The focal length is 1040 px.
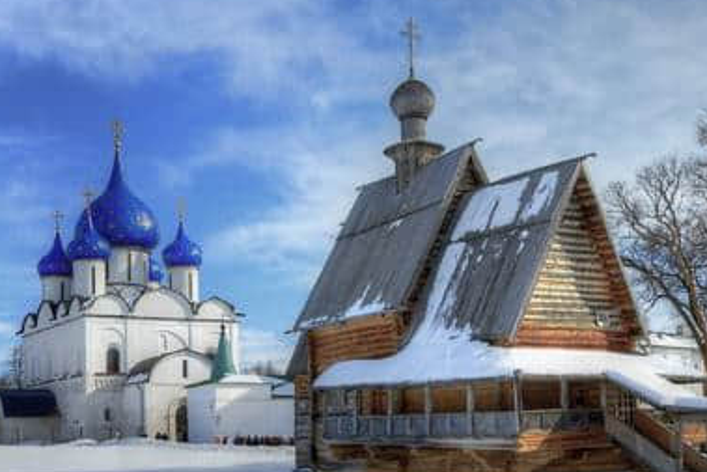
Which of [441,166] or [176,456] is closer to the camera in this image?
[441,166]

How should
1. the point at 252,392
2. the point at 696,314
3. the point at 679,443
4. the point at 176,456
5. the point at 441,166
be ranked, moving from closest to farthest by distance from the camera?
the point at 679,443 → the point at 441,166 → the point at 696,314 → the point at 176,456 → the point at 252,392

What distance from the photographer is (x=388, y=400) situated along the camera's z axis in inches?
938

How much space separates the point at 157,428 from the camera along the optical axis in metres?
61.3

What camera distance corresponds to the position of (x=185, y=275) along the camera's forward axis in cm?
7237

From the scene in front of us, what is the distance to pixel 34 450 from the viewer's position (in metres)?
47.9

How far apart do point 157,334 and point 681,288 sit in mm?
41986

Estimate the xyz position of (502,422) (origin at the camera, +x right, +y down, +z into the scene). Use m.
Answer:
(2.93, 3.66, 20.29)

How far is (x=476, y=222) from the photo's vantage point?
79.6 ft

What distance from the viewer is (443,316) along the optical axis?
22.9 m

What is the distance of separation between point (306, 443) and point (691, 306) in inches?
499

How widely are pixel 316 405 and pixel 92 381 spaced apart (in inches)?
1568

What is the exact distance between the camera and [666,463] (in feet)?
66.2

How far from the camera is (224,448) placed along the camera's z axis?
47.9m

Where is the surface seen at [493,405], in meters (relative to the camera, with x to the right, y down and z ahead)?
(3.08, 3.73, 22.74)

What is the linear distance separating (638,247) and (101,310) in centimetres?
4158

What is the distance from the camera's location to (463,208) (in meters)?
25.4

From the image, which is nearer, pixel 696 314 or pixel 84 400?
pixel 696 314

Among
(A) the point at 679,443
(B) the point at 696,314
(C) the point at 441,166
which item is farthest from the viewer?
(B) the point at 696,314

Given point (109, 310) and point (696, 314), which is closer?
point (696, 314)

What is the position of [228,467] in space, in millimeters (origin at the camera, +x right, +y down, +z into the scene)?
(-4158, 7715, 34870)

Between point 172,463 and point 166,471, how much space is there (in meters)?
4.37

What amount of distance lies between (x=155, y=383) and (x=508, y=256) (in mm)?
43361
